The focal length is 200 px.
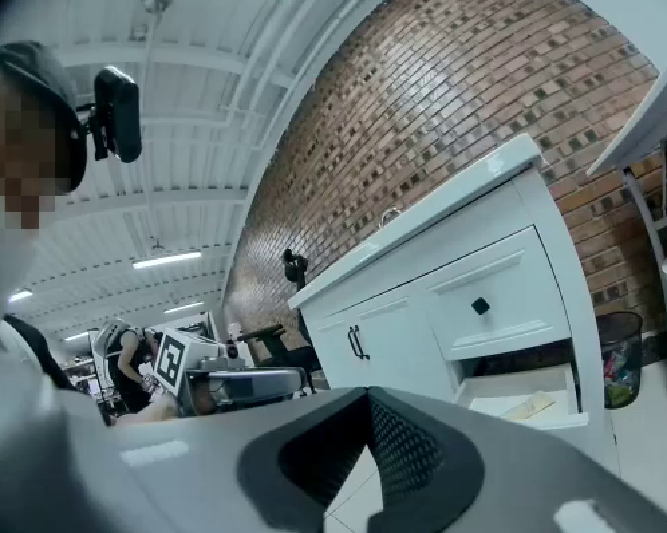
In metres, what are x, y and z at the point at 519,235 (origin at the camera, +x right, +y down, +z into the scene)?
(0.324, -0.066, 0.270)

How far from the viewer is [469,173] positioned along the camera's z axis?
305 millimetres

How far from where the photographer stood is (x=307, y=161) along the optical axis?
5.262 feet

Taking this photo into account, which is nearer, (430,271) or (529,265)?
(529,265)

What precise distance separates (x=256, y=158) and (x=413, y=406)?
3.098m

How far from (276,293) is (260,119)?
78.98 inches

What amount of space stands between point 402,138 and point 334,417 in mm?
1164

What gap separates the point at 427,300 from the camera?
1.444 feet

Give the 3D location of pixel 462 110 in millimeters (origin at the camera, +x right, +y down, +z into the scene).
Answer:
(519, -696, 656)

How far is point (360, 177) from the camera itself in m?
1.172

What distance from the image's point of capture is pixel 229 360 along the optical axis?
0.802ft

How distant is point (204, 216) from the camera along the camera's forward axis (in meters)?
3.257

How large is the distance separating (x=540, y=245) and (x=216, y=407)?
0.531 m

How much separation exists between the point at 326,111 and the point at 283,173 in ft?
2.555

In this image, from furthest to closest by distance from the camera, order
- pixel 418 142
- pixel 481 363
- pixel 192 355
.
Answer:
pixel 418 142
pixel 481 363
pixel 192 355

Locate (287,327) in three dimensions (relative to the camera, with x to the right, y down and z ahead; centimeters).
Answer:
(-57.2, 72.6, 238.6)

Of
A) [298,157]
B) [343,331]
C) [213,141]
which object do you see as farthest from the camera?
[213,141]

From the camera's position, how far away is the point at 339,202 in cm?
135.4

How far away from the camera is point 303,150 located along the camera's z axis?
5.385 ft

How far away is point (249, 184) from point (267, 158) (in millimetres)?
929

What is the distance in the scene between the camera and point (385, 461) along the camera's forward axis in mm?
65

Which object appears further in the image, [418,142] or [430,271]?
[418,142]

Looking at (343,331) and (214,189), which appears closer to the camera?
(343,331)
